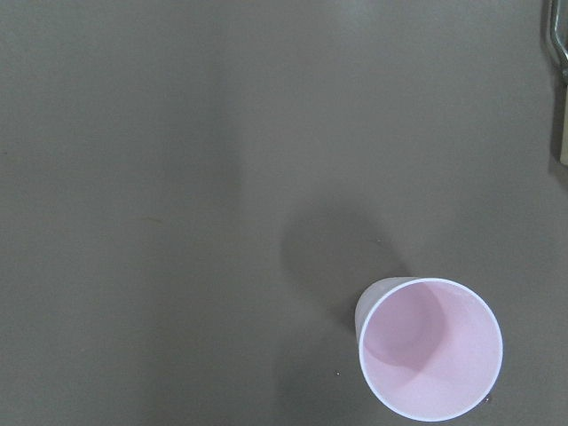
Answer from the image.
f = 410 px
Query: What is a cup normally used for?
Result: A cup is normally used for holding a drink.
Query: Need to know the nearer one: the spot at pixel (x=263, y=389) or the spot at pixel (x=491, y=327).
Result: the spot at pixel (x=491, y=327)
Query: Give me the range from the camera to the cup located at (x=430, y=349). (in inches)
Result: 11.3 inches
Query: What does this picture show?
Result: A pale pink cup stands on a plain grey surface, with part of a metal and light-coloured object at the upper right edge.
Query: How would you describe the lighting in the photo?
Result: Rather dim, with soft shadows.
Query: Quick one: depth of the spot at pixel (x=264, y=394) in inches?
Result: 11.8 inches
